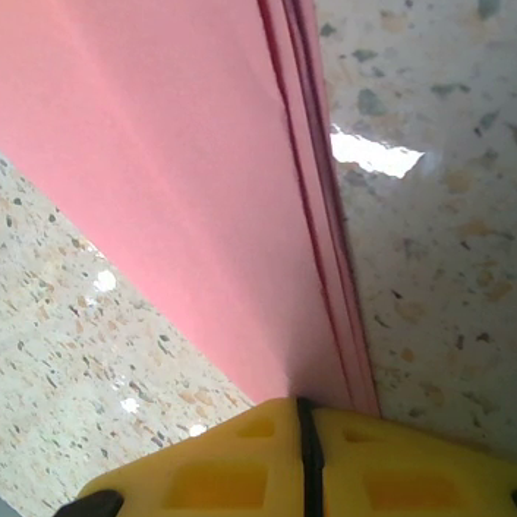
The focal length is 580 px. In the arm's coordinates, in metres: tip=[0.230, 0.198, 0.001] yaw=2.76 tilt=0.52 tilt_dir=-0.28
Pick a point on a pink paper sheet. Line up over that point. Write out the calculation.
Pink paper sheet: at (109, 16)
Going straight down, the gripper lands at: (316, 429)
Gap right in the image ≈ -0.028 m
Gap up in the image ≈ 0.062 m
Image right, in the arm's axes = (cos(yaw), sin(yaw)) = (cos(2.76), sin(2.76)) = (-0.928, 0.372)
Image up, in the arm's axes = (-sin(yaw), cos(yaw)) = (-0.372, -0.928)
Move = gap right * image right + gap up * image up = -0.028 * (-0.928, 0.372) + 0.062 * (-0.372, -0.928) = (0.003, -0.068) m
Goal = tip + move = (0.230, 0.198) + (0.003, -0.068) = (0.233, 0.130) m
Distance to move = sqrt(0.003^2 + (-0.068)^2) = 0.068 m
Lined up before moving (within 0.02 m)? 0.068 >= 0.02, so no
